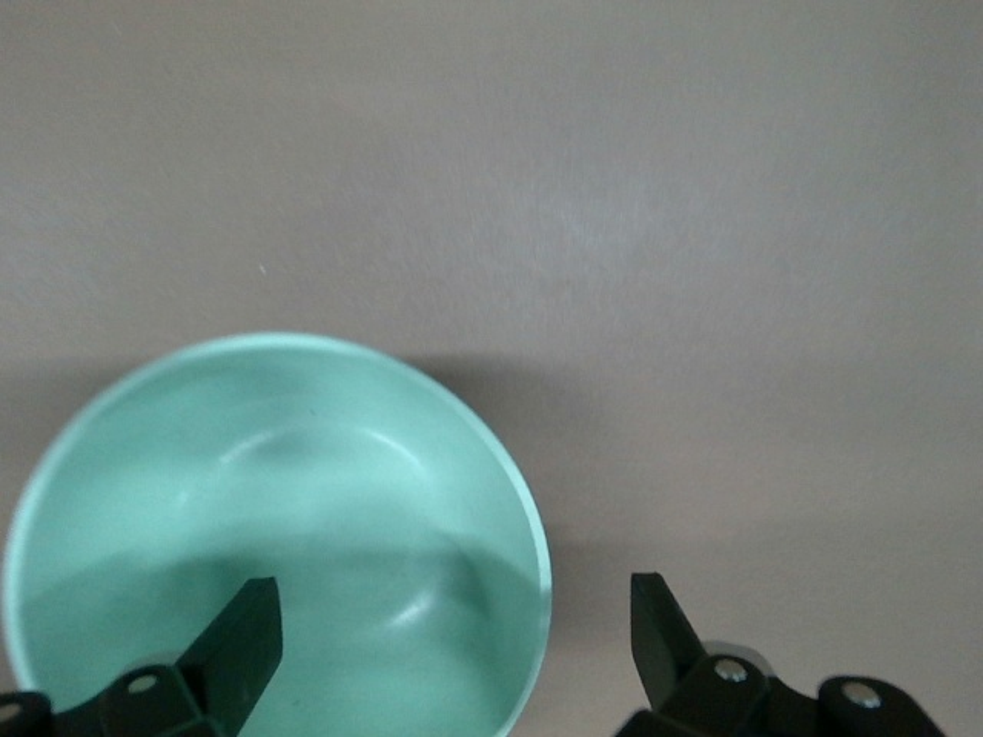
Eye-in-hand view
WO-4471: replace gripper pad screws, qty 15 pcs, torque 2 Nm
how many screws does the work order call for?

15 pcs

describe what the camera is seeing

A mint green, empty bowl sits on a plain greyish surface, with two black gripper fingers at the bottom edge, one of them over the bowl.

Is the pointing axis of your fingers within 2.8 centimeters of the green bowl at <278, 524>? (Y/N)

N.

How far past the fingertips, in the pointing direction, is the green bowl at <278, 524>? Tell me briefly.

The green bowl at <278, 524> is 3.0 centimeters ahead.

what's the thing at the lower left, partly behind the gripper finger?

It's a mint green bowl.

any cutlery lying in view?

No, there's no cutlery in view.

